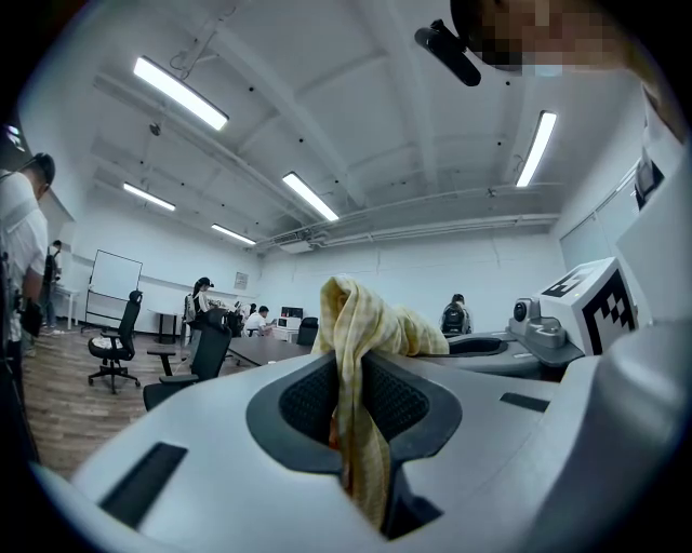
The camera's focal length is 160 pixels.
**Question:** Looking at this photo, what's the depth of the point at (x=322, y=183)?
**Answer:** 3274 mm

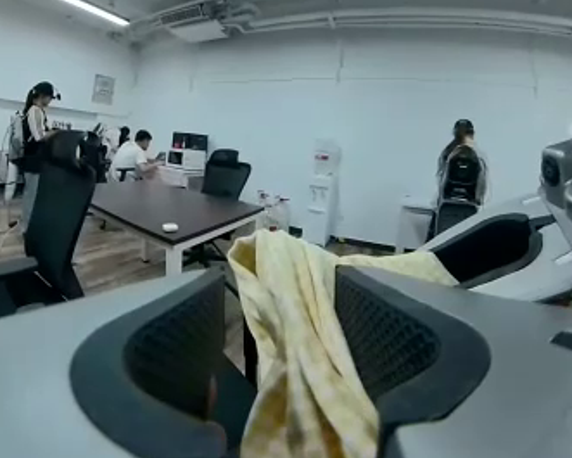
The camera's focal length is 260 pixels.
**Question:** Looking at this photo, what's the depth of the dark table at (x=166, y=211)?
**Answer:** 1456 mm

